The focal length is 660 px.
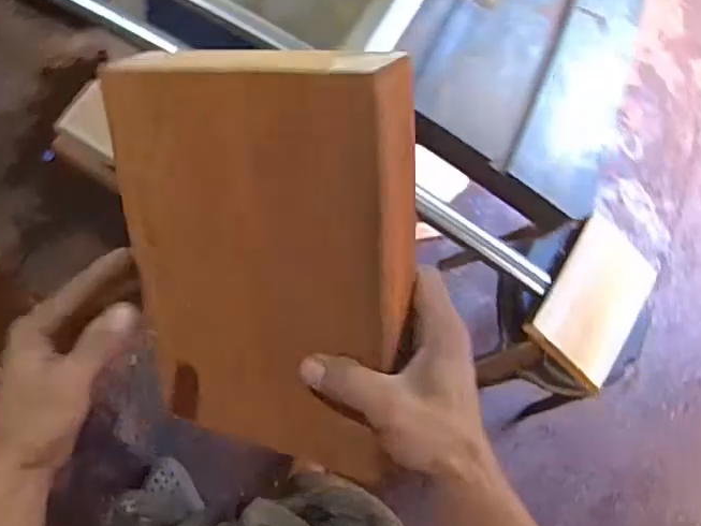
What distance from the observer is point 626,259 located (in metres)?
1.160

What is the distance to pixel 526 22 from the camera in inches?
29.12

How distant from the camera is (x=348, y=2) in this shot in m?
0.679

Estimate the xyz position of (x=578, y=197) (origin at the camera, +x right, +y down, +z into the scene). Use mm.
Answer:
(260, -72, 714)

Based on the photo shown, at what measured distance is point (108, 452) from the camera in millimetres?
1262

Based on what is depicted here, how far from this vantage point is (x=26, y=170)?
1.432 m

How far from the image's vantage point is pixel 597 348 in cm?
111.6

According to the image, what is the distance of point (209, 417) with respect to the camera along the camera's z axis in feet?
1.559

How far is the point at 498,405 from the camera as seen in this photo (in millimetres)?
1491

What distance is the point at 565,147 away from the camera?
2.359 ft
